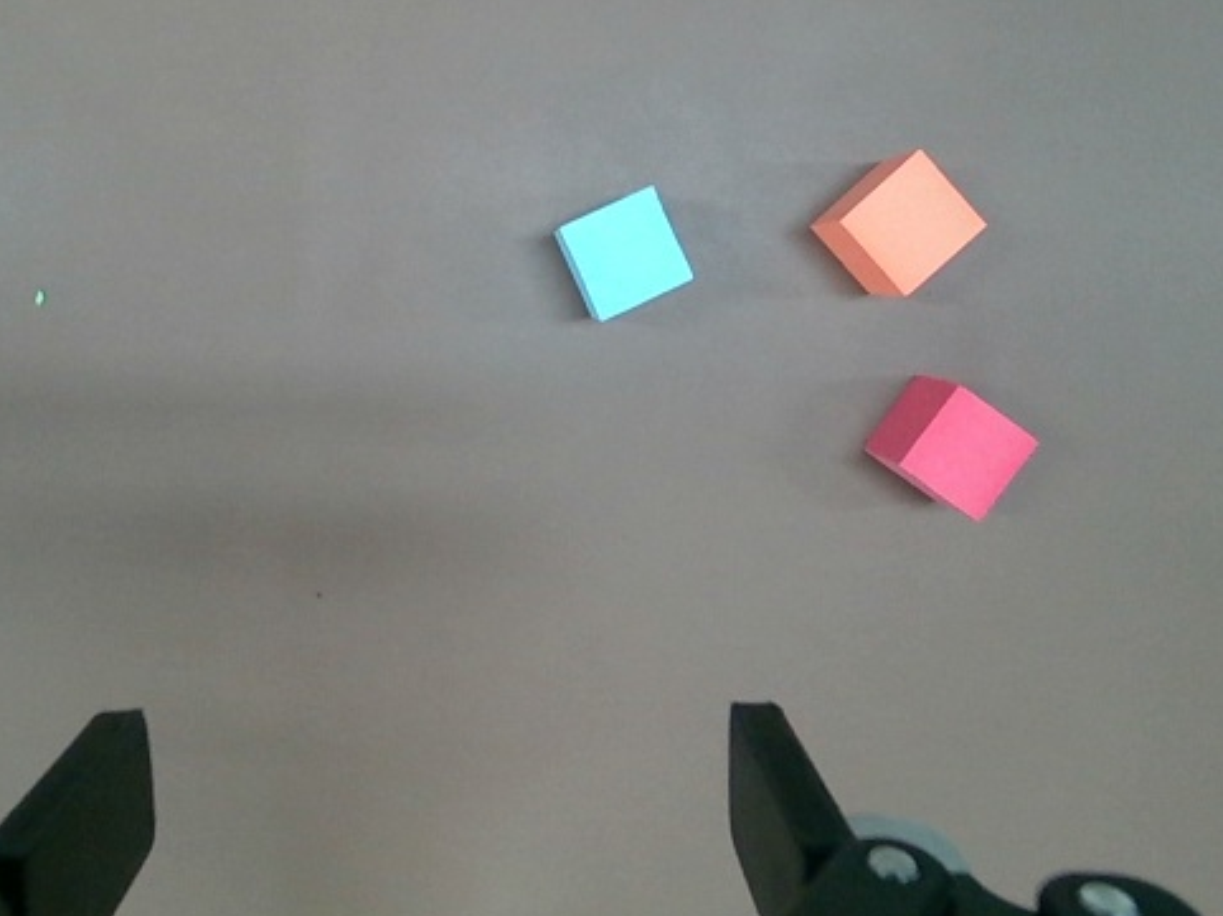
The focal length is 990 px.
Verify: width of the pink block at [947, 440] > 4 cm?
yes
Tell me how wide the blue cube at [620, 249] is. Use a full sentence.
The blue cube at [620, 249] is approximately 6.2 cm in width.
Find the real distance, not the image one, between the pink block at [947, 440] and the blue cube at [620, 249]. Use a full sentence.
The Euclidean distance from the pink block at [947, 440] to the blue cube at [620, 249] measures 22.4 cm.
